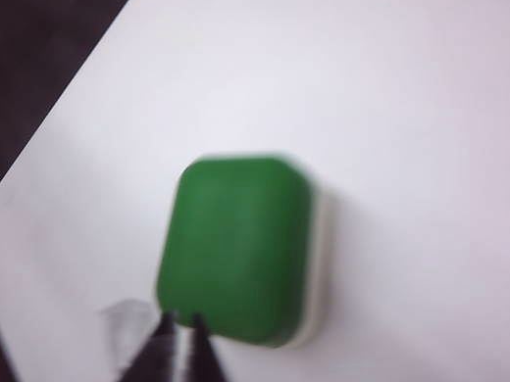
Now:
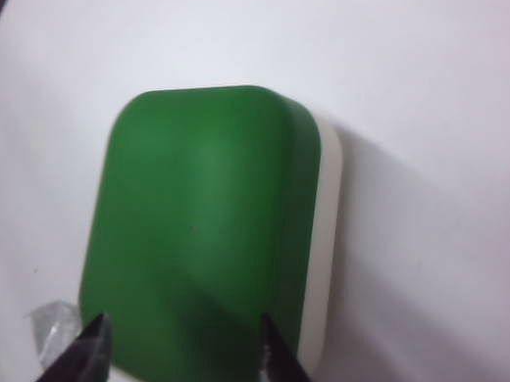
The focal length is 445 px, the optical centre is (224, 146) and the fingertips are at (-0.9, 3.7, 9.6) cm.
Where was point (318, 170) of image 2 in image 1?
[316, 211]
